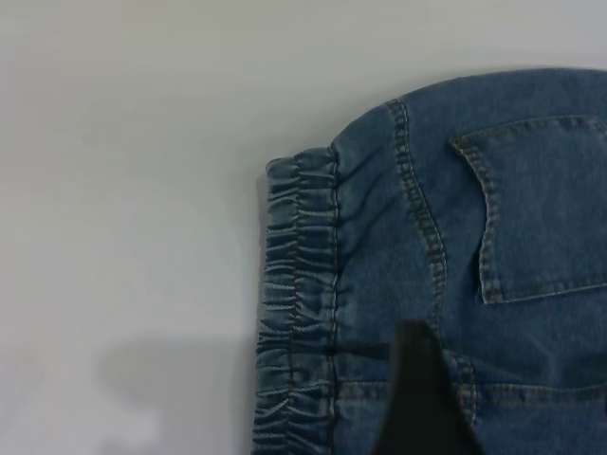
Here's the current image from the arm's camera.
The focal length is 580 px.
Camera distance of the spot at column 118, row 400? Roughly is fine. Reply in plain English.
Somewhere near 12 in.
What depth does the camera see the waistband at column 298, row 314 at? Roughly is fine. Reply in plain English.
Close to 13 in.
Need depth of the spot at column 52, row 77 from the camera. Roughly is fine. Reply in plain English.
The camera is 14 in from the spot at column 52, row 77.
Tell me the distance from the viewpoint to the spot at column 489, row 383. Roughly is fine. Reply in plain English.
Depth: 12 in.
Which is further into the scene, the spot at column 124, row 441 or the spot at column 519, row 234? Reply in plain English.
It's the spot at column 519, row 234.
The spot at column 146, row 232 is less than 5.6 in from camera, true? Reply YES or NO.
NO.
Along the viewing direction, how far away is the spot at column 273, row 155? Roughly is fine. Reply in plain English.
The depth is 14 in.
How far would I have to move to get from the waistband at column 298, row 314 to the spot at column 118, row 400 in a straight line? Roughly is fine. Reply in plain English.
They're about 4 in apart.
